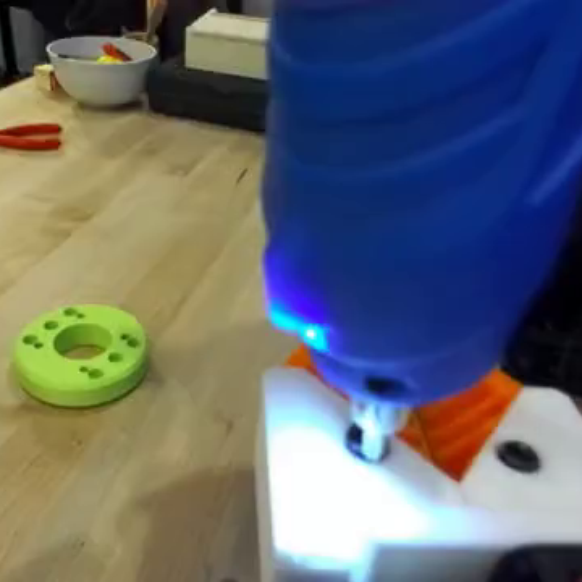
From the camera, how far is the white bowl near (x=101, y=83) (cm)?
Around 80.2 centimetres.
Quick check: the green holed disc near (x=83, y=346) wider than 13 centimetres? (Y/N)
N
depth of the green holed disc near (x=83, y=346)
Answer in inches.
16.4 inches.
